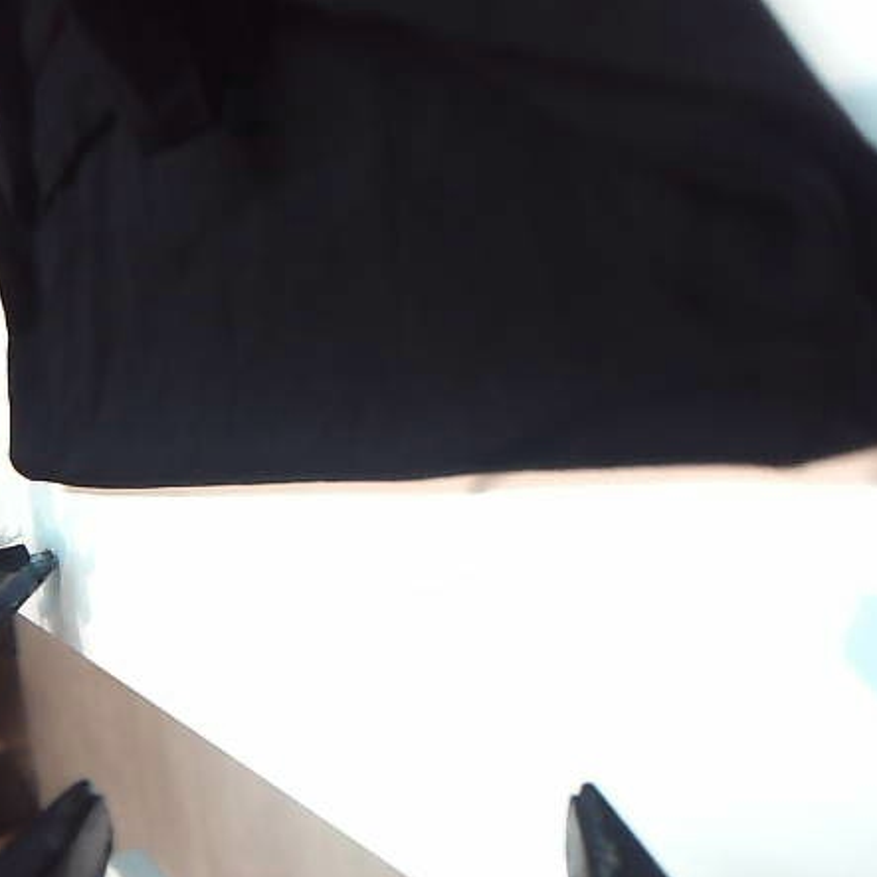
Lining the jaws up with the black cloth located at (313,236) requires a translation of 2.2 centimetres to the left and 1.3 centimetres up.
Measured along the approach axis, the fingertips are short of the black cloth located at (313,236) by 16.1 centimetres.
